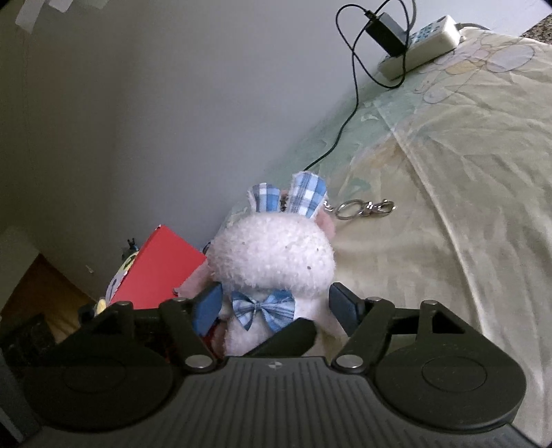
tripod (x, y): Not in frame.
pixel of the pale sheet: column 449, row 207
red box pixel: column 155, row 272
